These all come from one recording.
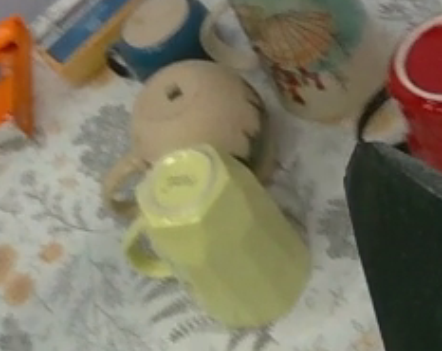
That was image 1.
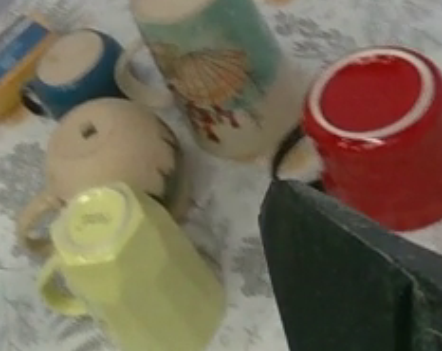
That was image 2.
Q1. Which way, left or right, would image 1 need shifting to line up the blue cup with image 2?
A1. left

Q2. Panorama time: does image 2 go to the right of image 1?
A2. yes

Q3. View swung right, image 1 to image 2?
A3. yes

